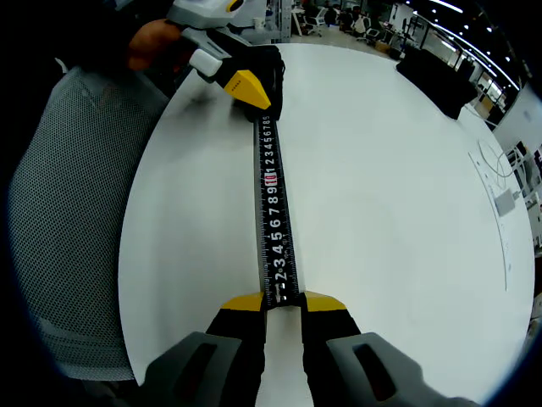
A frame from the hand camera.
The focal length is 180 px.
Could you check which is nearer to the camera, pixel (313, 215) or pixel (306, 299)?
pixel (306, 299)

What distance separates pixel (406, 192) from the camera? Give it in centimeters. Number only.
16.1

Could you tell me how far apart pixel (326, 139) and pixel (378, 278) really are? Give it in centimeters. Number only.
15.3

